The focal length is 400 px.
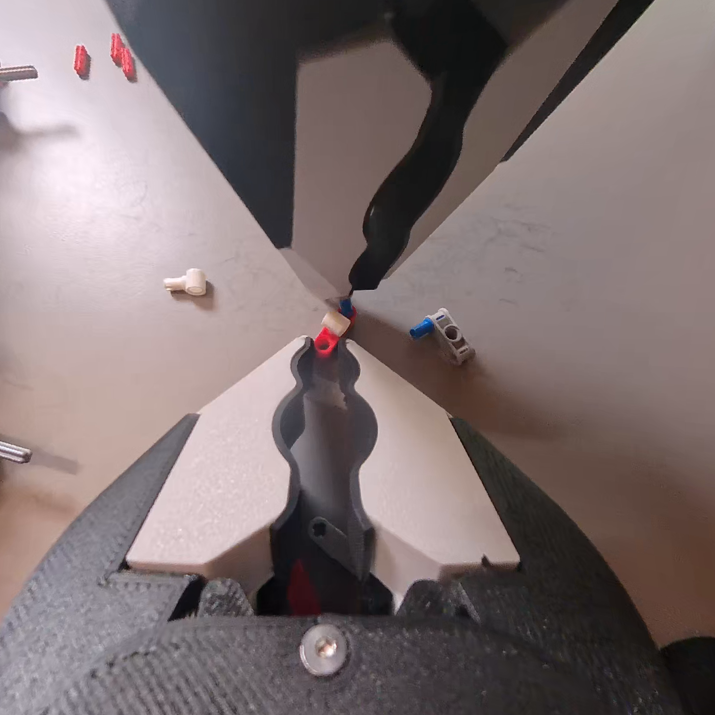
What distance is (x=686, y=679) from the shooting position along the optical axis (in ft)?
0.396

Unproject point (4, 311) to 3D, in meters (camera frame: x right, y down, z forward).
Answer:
(-0.139, -0.018, 0.145)

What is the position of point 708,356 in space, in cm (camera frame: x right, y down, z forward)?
(14.2, 0.1, 17.4)

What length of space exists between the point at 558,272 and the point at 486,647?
0.165 metres

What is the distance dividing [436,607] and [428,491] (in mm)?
22

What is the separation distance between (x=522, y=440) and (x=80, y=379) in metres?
0.168

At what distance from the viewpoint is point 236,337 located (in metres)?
0.154

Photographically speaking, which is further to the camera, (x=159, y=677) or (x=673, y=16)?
(x=673, y=16)

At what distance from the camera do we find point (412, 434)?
91 mm

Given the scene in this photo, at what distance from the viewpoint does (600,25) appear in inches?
3.11

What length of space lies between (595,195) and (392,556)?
198 mm

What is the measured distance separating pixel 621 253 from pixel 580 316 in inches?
1.56

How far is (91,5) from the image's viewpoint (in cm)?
20.5

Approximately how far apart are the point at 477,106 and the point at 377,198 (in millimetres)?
40

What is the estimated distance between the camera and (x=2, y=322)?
0.472 ft

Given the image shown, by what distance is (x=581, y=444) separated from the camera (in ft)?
0.508

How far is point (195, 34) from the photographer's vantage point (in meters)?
0.040

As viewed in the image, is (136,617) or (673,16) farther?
(673,16)

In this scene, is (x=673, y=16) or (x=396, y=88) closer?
(x=396, y=88)

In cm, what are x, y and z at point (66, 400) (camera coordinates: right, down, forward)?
(-10.8, 1.6, 13.7)

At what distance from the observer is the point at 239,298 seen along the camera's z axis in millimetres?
159
